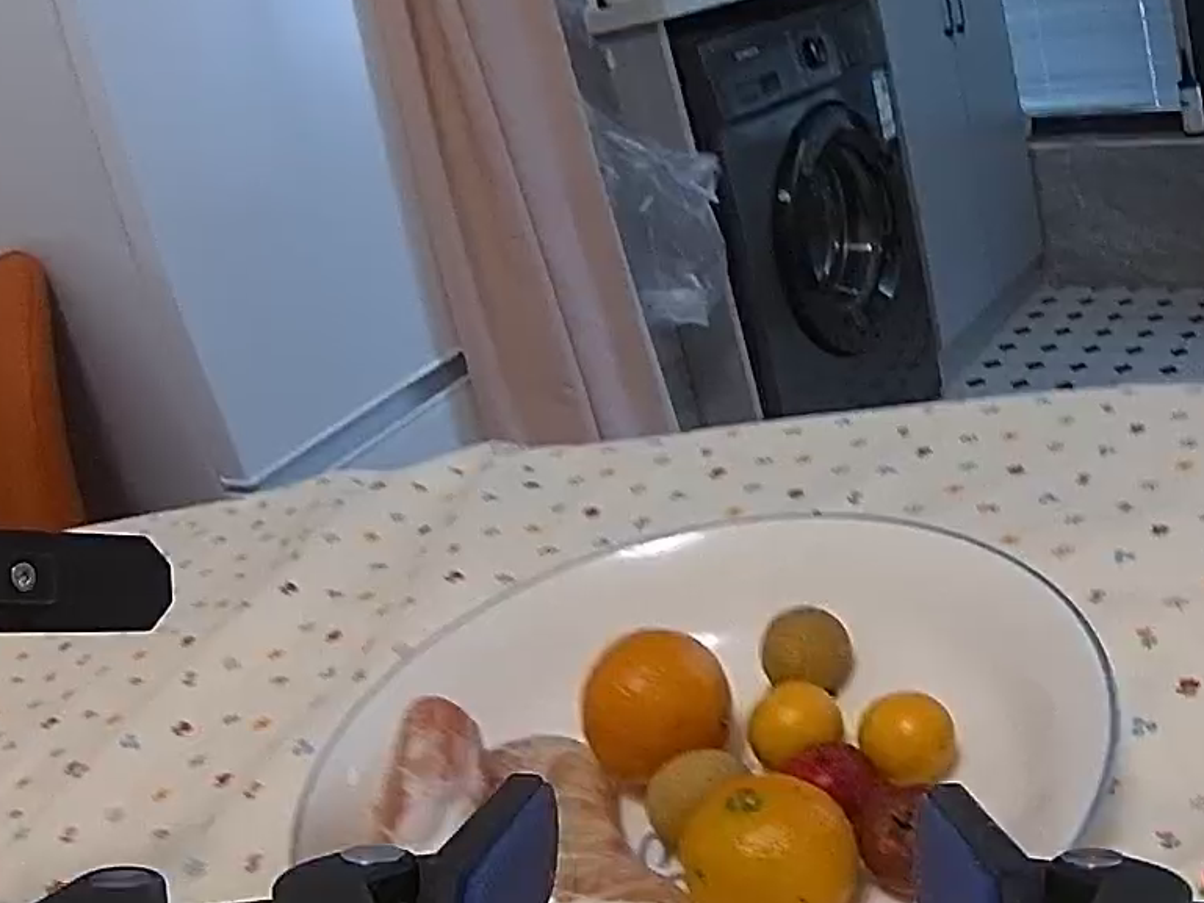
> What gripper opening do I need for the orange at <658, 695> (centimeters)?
~3.9 cm
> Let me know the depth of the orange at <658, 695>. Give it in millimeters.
~294 mm
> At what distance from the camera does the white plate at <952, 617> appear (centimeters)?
~31.7 cm
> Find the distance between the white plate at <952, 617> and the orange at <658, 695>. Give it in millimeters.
~84 mm
